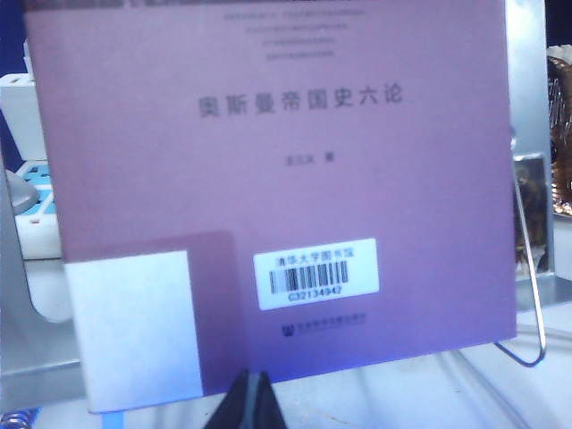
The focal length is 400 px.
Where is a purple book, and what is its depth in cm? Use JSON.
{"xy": [268, 178], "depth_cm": 12.3}
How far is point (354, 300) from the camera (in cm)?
12.8
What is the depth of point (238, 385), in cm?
8.6
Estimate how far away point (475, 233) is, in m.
0.133
